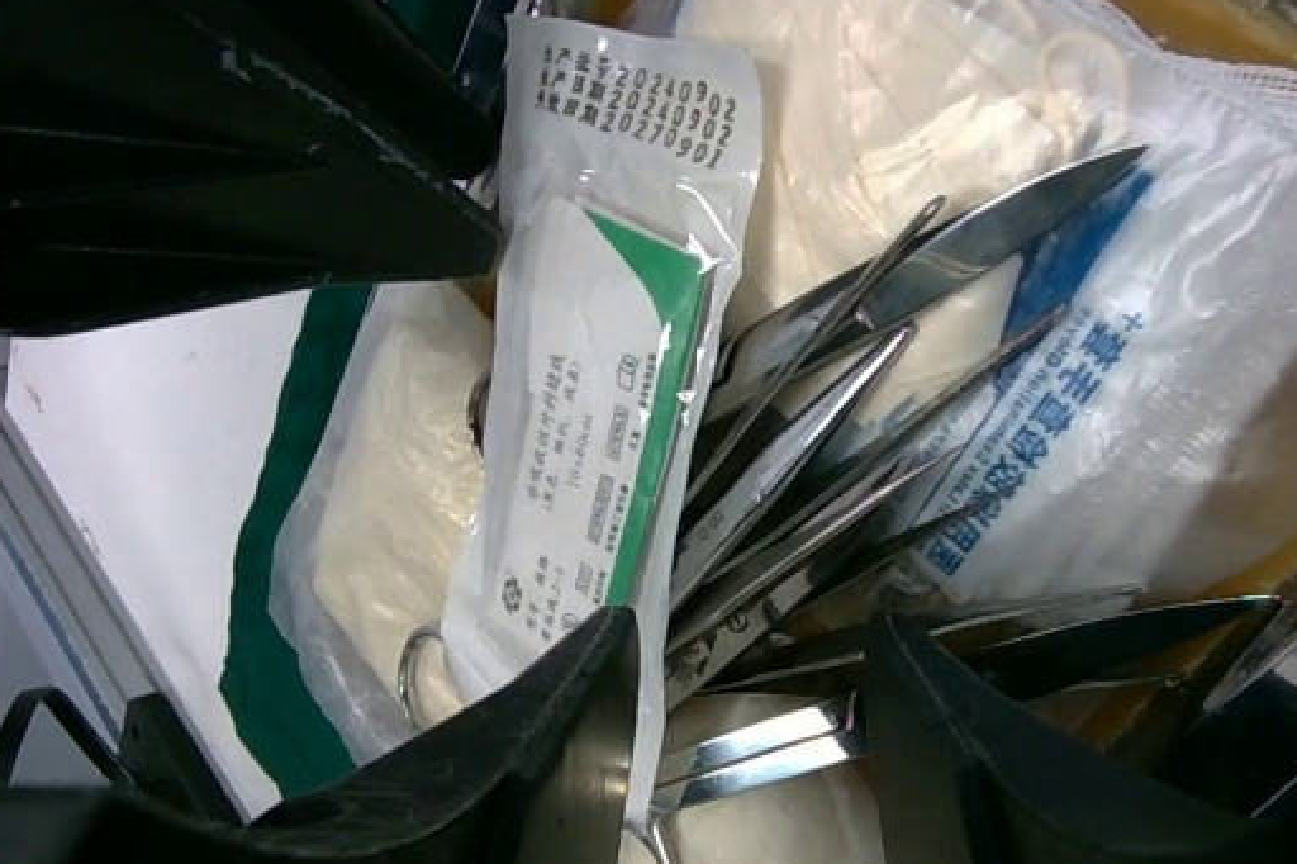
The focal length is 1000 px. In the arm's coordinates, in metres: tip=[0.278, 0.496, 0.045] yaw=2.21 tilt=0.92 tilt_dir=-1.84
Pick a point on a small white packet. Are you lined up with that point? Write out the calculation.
Small white packet: at (632, 133)
Where the gripper would land if lowered vertically: (769, 602)
Gap right in the image ≈ -0.023 m
Gap up in the image ≈ 0.072 m
Image right, in the arm's axes = (cos(yaw), sin(yaw)) = (cos(2.21), sin(2.21)) = (-0.597, 0.803)
Image up, in the arm's axes = (-sin(yaw), cos(yaw)) = (-0.803, -0.597)
Move = gap right × image right + gap up × image up = -0.023 × (-0.597, 0.803) + 0.072 × (-0.803, -0.597) = (-0.044, -0.061) m
Target = tip + move = (0.278, 0.496) + (-0.044, -0.061) = (0.234, 0.435) m
Distance to move = √((-0.044)² + (-0.061)²) = 0.075 m
Lined up (within 0.02 m)? 0.075 ≥ 0.02, so no
